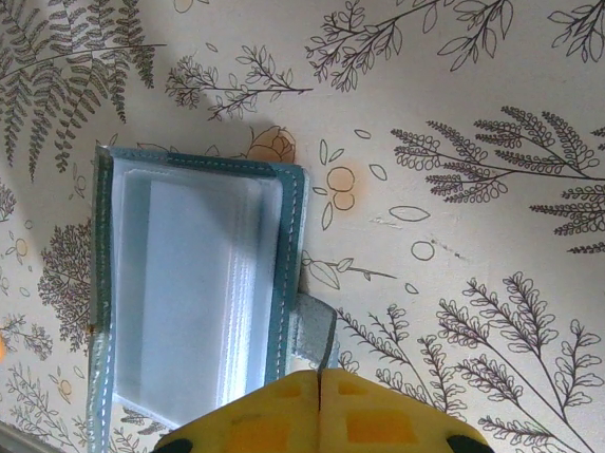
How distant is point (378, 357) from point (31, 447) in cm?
20.6

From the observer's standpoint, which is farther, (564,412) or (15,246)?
(15,246)

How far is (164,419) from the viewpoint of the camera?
0.485 feet

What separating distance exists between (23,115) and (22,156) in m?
0.019

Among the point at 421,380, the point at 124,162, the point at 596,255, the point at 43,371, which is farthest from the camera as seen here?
the point at 43,371

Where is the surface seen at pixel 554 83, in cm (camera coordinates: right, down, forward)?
(6.1, -3.5, 9.8)

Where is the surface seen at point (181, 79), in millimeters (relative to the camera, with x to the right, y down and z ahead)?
(-44, -53, 150)

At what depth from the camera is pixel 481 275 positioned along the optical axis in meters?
0.109

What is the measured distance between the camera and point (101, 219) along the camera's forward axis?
153 mm

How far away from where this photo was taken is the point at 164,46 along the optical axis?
153 millimetres

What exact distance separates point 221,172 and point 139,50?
70 millimetres

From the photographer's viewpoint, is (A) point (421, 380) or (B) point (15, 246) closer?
(A) point (421, 380)

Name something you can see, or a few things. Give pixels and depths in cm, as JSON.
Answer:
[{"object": "pouch", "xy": [189, 300], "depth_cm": 13.4}]

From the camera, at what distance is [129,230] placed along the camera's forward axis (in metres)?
0.141

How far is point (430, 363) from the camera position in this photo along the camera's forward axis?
117mm

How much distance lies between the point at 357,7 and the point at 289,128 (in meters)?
0.040

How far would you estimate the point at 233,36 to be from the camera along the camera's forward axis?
0.139 metres

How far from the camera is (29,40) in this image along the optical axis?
0.188 m
